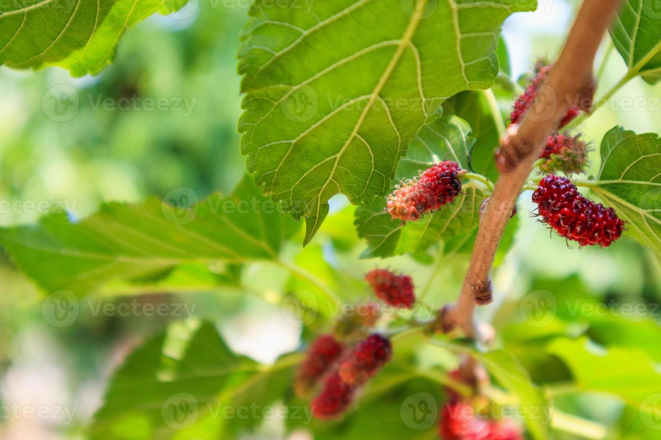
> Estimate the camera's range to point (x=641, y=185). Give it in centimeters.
Approx. 19.0 cm
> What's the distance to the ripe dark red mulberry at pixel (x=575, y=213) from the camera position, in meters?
Approx. 0.179 m
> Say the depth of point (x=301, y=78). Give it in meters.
Approx. 0.180 m
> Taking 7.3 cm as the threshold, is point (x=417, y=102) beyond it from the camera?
Yes
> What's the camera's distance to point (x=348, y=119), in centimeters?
Approx. 18.4 cm
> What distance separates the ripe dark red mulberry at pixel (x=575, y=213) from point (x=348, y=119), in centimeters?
Approx. 6.0 cm
